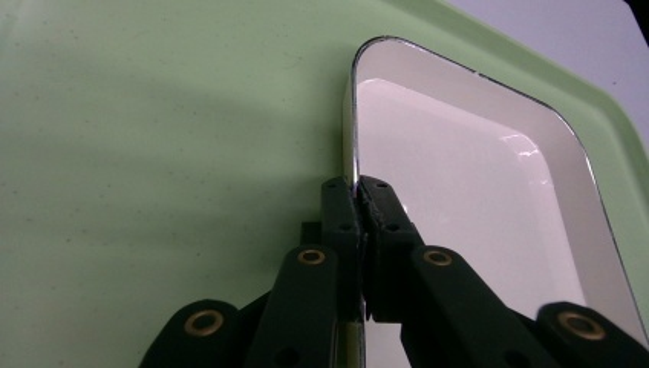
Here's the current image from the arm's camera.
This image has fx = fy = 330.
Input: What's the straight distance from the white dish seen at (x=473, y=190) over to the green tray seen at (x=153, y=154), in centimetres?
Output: 14.0 centimetres
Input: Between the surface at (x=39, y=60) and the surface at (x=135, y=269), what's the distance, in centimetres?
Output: 6.5 centimetres
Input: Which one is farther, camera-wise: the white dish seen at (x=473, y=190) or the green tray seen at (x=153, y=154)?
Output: the white dish
